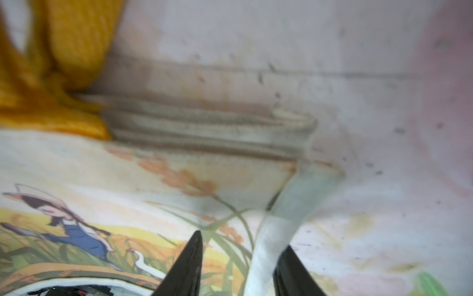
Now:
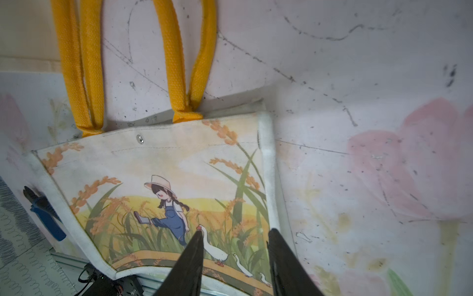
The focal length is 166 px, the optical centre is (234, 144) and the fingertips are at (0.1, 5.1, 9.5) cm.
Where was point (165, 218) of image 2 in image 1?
[68, 237]
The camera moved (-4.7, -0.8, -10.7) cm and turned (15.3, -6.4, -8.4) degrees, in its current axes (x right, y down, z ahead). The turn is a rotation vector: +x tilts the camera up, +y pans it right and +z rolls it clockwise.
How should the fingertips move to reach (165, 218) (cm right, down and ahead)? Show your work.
Same point in image 1: (68, 237)
Lens distortion: small
Without the rotation = (68, 237) rotated by (-15.3, 6.4, 8.4) degrees = (62, 263)
Parallax in x = 62 - 165 = -103 px
Pixels from centre = 62 - 234 = -172 px
Depth = (focal length · move right - pixels from centre · move ahead) / parallax = (166 · (-4.7) - (-172) · (-10.7)) / (-103) = (-780.2 - 1840.4) / (-103) = -2620.6 / (-103) = 25.4 cm
Right of the camera ≈ -10.5 cm
Down from the camera ≈ 10.6 cm
Offset = (right, down, depth) - fingertips = (-10.5, 10.6, 25.4) - (0.1, 5.1, 9.5) = (-10.6, 5.5, 15.9) cm
Between the fingers? no
